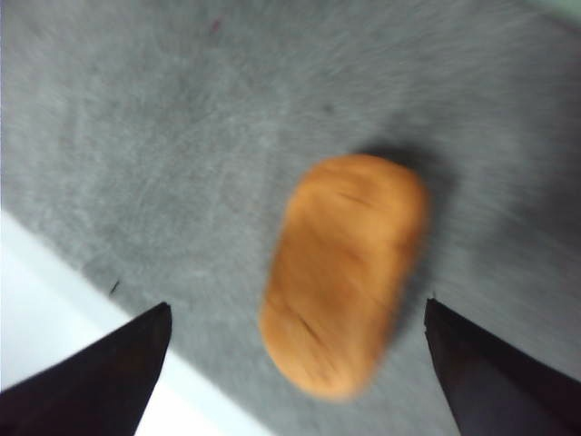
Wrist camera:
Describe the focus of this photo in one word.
Blurry
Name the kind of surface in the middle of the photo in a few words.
A dark grey, mottled surface
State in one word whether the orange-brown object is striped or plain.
Plain
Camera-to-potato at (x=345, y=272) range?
130mm
